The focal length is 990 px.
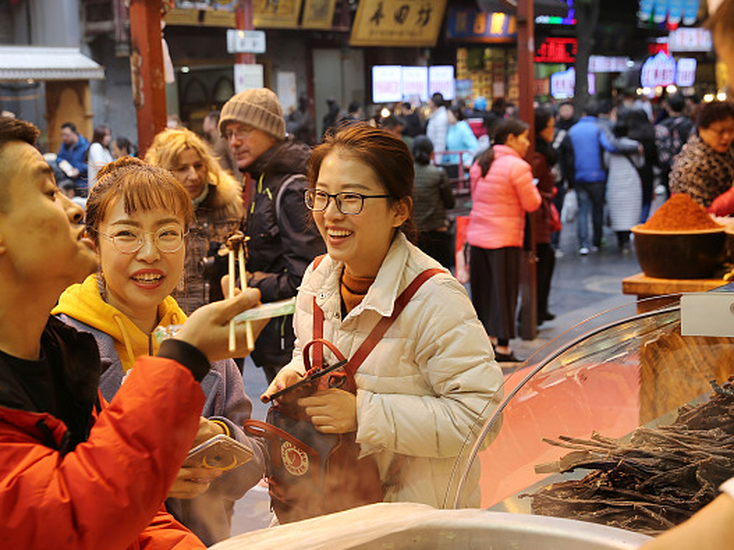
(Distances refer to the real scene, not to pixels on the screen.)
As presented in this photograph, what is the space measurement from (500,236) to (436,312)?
556 centimetres

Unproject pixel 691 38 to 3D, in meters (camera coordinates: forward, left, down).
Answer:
(30.26, -9.39, -6.86)

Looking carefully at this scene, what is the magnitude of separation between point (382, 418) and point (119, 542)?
4.12 feet

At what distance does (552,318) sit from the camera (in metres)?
9.31

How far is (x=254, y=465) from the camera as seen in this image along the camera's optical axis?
8.23 ft

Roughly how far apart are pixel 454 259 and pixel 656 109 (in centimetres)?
1144

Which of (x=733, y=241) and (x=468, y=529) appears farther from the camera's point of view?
(x=733, y=241)

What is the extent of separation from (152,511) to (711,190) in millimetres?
6021

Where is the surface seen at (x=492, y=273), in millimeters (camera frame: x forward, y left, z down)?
(8257, -1019, -6)

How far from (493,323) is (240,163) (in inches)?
143

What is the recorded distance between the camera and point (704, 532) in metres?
1.12

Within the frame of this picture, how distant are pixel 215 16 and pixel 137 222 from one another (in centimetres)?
1643

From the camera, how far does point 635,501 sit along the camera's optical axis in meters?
2.12

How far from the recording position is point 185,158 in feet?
15.1

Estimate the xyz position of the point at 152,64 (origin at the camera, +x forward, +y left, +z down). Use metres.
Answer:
(5.16, 1.13, -1.10)

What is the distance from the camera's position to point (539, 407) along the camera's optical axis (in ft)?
7.92

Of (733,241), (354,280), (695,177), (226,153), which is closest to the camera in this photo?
(354,280)

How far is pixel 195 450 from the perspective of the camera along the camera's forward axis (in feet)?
6.70

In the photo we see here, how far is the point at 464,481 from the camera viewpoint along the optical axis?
220 cm

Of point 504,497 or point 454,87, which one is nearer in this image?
point 504,497

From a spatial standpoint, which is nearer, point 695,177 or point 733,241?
point 733,241

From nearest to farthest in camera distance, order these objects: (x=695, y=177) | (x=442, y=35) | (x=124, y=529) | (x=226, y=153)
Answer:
(x=124, y=529) < (x=695, y=177) < (x=226, y=153) < (x=442, y=35)

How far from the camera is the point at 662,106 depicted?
17377 mm
